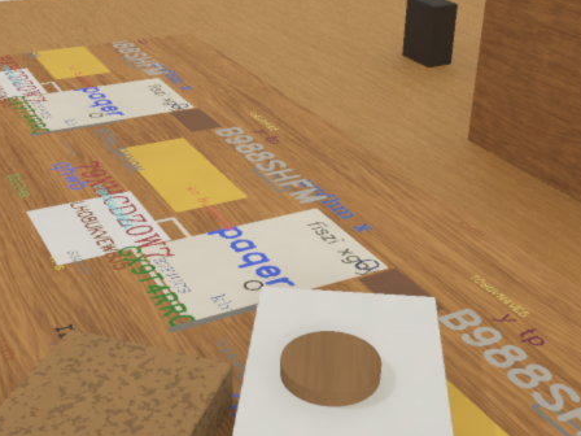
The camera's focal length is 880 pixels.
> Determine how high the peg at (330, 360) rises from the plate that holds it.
approx. 0.7 cm
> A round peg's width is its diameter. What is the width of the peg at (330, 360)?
approx. 4.2 cm
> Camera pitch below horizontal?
approx. 28 deg
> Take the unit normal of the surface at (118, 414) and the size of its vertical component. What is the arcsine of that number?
approx. 90 deg
